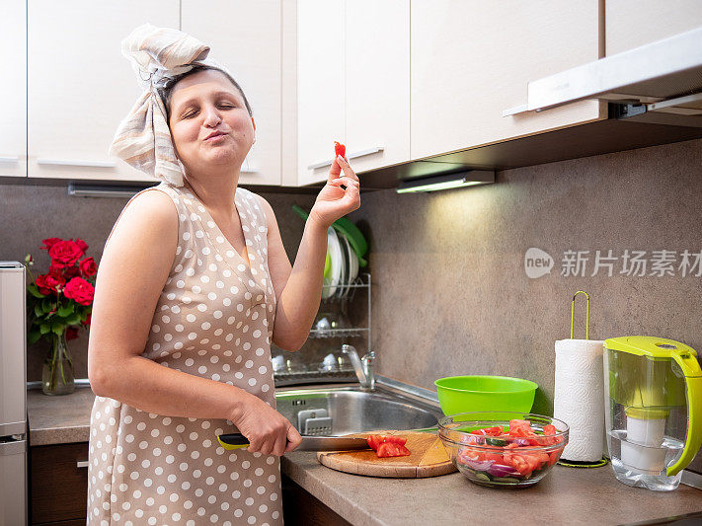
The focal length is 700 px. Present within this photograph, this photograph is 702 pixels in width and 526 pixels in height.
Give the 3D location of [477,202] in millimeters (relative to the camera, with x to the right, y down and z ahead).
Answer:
(331, -158, 1822)

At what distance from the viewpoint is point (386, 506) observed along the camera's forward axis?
1.11 m

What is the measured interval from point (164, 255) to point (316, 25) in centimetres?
107

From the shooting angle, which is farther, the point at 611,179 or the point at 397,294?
the point at 397,294

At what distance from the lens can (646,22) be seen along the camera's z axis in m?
0.96

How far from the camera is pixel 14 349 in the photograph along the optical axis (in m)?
1.59

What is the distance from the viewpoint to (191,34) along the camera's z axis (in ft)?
6.42

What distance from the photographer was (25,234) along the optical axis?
2.14 metres

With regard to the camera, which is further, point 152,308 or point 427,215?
point 427,215

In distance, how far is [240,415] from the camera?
3.81ft

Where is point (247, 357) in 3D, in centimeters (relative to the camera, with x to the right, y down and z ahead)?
(-19, 17, 127)

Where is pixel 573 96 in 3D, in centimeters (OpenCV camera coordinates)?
(28, -21, 89)

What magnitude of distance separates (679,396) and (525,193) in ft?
2.07

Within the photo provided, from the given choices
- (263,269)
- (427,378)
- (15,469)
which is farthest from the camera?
(427,378)

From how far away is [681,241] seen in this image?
1.27 meters

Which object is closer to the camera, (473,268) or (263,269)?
(263,269)

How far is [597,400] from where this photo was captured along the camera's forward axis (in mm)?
1351

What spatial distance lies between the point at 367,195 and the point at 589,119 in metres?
1.36

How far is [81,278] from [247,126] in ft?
3.18

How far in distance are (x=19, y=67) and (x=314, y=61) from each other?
0.78m

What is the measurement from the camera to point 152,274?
44.3 inches

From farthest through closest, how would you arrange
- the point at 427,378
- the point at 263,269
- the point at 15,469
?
the point at 427,378 > the point at 15,469 > the point at 263,269

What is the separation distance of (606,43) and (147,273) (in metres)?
0.79
